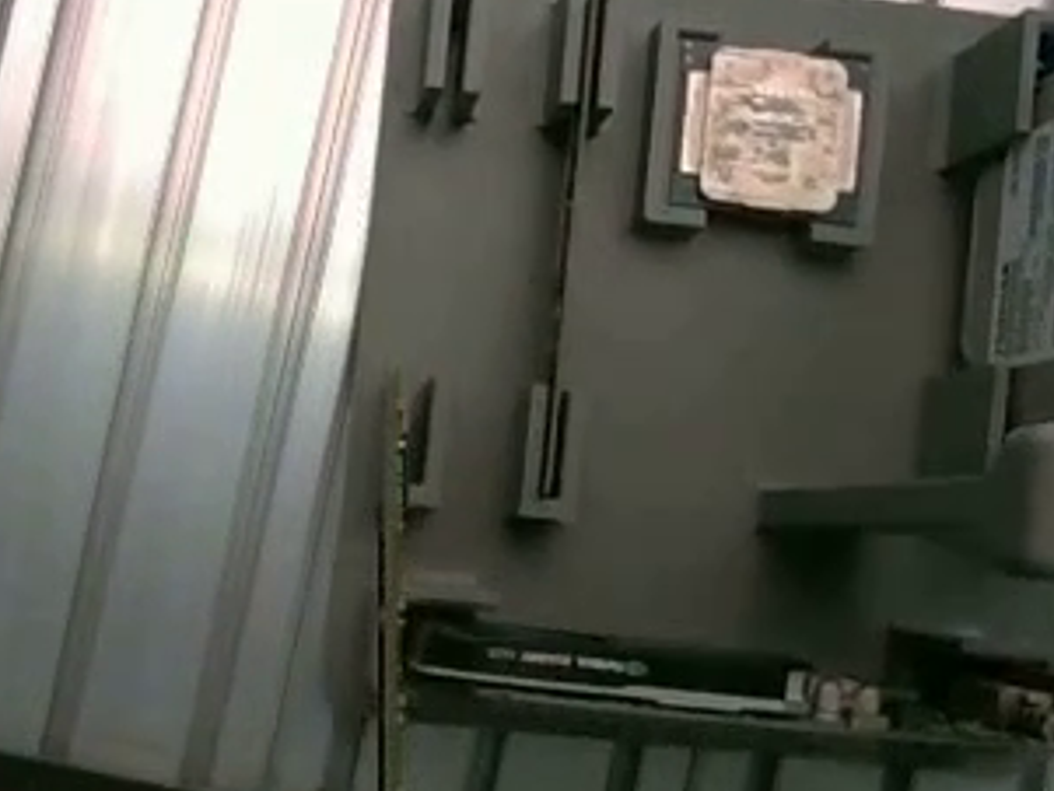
> Suppose a robot must pull the square silver processor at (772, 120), not push it, so it ends up further off-centre in the image. Which side of the square silver processor should the gripper hold, left or right?
right
> For the square silver processor to come late in a sideways sweep across the picture, which side should the sweep start on, right or left?
left
